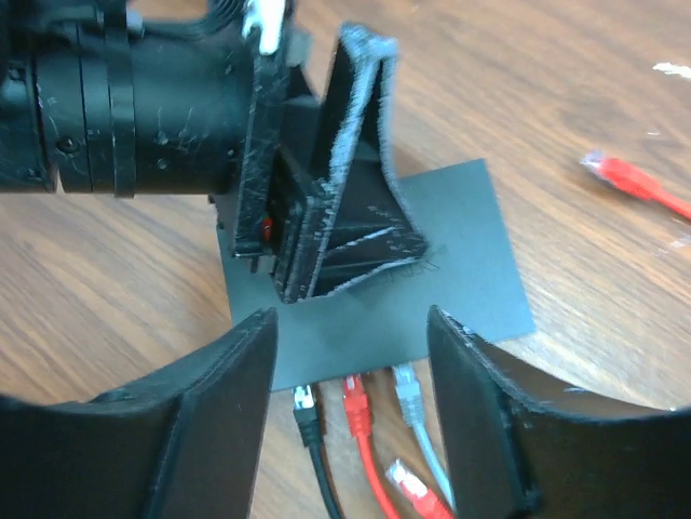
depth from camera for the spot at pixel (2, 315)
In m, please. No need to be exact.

0.28 meters.

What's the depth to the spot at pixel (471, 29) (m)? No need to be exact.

0.28 meters.

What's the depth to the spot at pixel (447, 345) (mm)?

118 millimeters.

